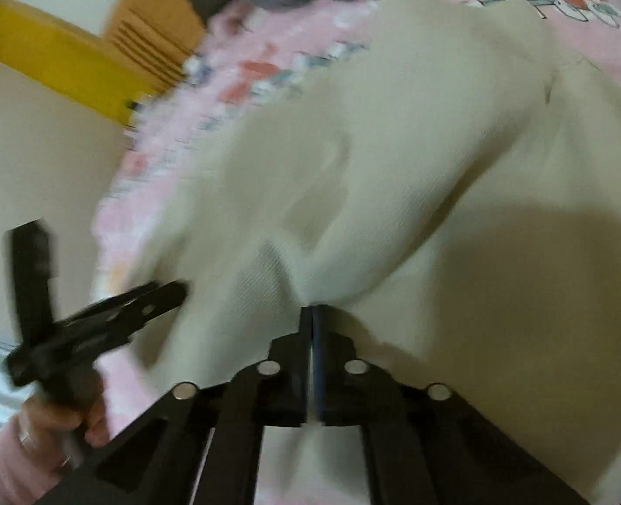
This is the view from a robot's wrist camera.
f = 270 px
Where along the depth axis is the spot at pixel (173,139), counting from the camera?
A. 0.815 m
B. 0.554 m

B

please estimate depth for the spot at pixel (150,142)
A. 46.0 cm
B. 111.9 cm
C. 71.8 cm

C

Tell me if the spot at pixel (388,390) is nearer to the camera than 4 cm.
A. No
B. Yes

A

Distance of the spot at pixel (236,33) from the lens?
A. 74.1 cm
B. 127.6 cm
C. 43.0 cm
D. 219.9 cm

C

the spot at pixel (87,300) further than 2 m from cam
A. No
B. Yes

A

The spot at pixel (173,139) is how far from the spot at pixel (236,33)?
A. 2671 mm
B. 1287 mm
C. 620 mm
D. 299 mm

D

